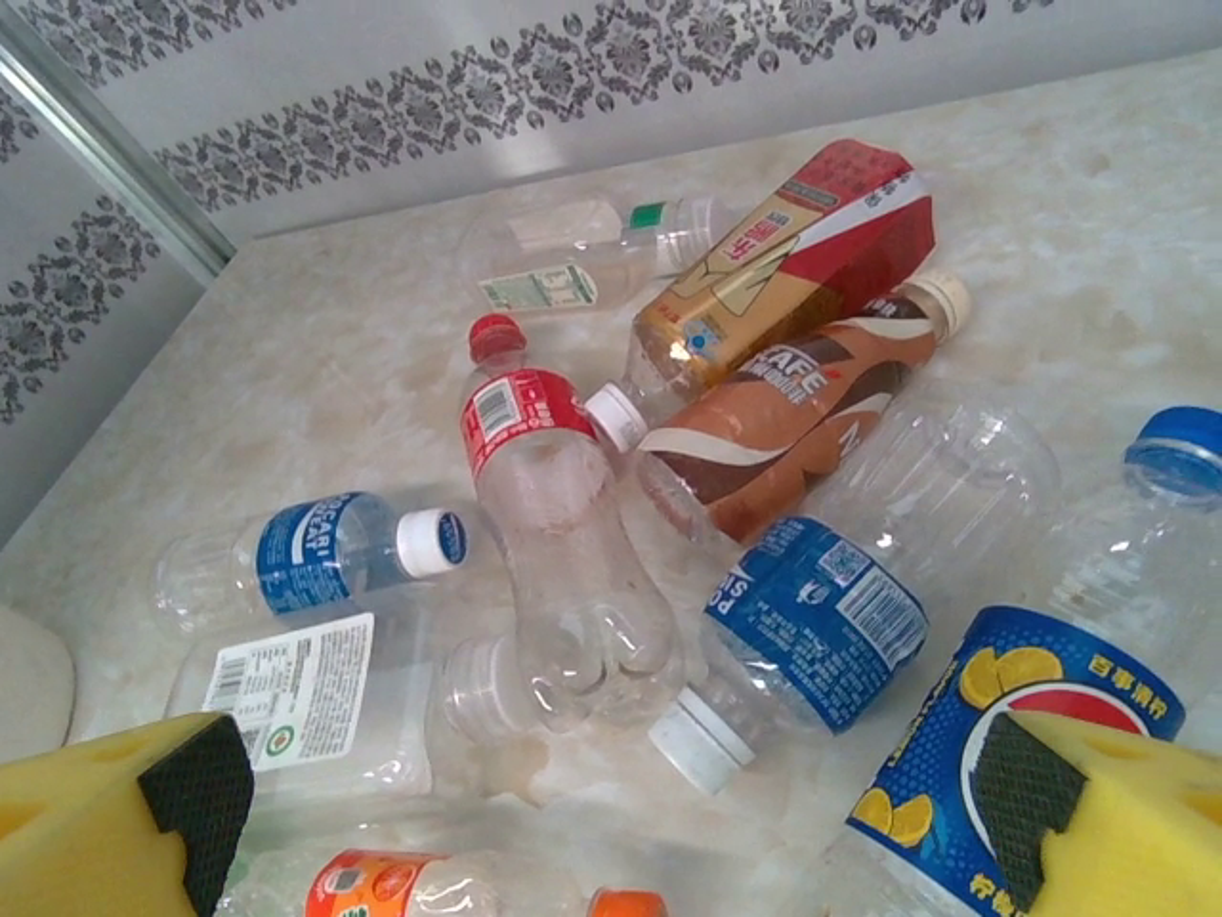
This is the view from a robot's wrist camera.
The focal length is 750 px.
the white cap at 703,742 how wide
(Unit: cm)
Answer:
2.7 cm
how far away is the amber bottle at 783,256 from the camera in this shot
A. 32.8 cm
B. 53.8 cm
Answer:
A.
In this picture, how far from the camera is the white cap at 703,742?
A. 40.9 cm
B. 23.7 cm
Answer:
B.
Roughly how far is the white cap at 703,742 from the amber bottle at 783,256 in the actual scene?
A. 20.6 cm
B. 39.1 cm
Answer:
A.
